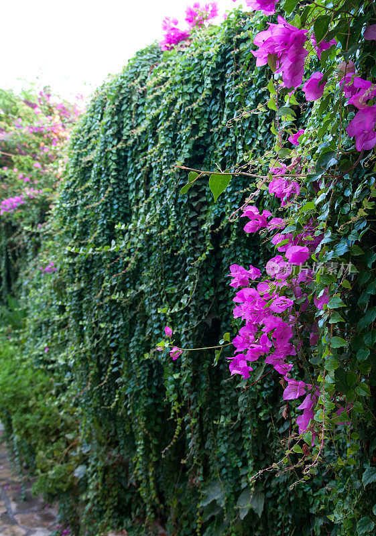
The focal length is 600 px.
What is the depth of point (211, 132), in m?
3.387
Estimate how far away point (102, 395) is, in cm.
426.2
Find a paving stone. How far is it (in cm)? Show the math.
Position in the image: (35, 520)
Opposite edges: (15, 518), (54, 520)
Size in the image = sqrt((54 - 15)^2 + (520 - 518)^2) = 39 px
Actual size: about 32.0 cm
Depth = focal length * actual size / size in the image = 600 * 32.0 / 39 = 492.3 cm
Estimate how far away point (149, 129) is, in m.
3.785
